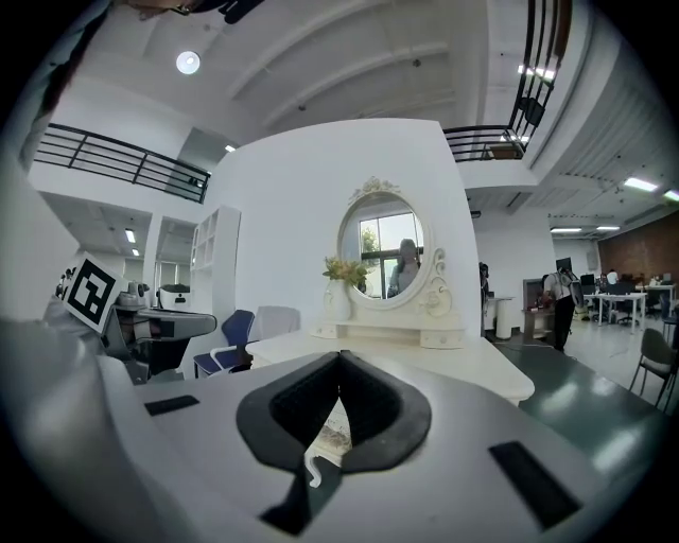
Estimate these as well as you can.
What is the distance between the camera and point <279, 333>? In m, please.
~1.04 meters
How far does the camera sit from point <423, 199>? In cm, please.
~70 centimeters
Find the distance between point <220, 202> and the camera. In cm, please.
~203 centimeters
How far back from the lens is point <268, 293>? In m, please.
~1.20 meters
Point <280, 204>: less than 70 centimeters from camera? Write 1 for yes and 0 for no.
0
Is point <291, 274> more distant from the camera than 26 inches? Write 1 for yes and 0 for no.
1
